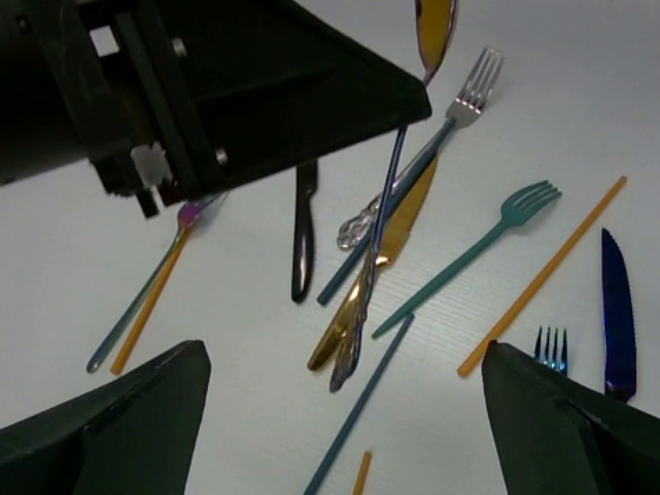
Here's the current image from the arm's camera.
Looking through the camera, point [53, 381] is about forty-nine centimetres away.
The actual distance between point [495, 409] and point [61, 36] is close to thirteen centimetres.
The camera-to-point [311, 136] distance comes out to sixteen centimetres.
